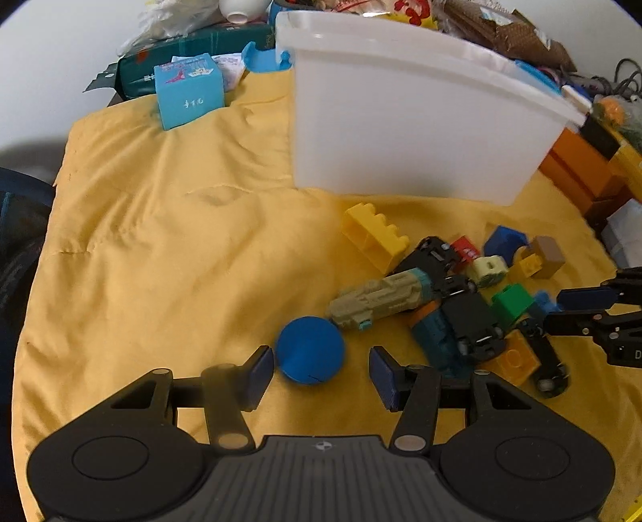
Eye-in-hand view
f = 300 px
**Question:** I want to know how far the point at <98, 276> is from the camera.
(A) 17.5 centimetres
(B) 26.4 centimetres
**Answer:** A

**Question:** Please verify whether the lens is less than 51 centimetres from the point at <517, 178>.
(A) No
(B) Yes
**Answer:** B

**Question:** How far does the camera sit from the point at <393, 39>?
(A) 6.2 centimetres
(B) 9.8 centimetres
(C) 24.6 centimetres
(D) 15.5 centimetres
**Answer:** C

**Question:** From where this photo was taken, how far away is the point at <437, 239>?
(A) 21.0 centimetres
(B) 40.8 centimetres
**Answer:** A

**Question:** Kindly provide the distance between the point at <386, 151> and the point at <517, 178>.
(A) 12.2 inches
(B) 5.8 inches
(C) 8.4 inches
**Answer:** B

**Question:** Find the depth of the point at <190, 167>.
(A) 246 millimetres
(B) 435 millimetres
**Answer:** A

